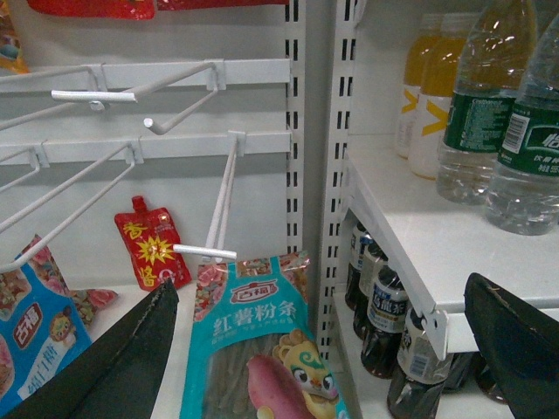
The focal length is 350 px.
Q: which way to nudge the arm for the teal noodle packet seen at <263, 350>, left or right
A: Going by the photo, left.
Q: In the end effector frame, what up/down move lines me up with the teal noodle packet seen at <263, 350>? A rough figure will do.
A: It's 30 cm down.
